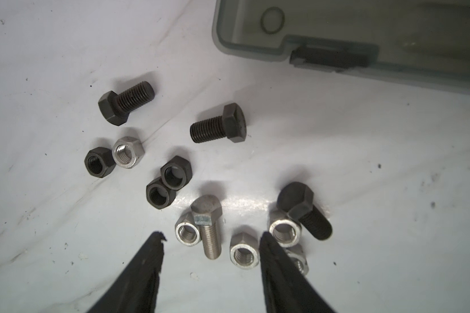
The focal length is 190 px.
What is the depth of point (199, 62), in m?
0.146
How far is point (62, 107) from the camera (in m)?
0.186
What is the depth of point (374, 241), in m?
0.144
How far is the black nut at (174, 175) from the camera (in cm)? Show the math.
Real size ≈ 2.8 cm
Edges: (164, 184), (189, 162)
Size in the image = sqrt((189 - 164)^2 + (184 - 162)^2) = 33 px
Depth = focal length * real size / size in the image = 190 * 2.8 / 33 = 16.1 cm
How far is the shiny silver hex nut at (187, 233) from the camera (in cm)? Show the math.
Real size ≈ 2.6 cm
Edges: (180, 217), (193, 245)
Size in the image = sqrt((193 - 180)^2 + (245 - 217)^2) = 31 px
Depth = focal length * real size / size in the image = 190 * 2.6 / 31 = 15.9 cm
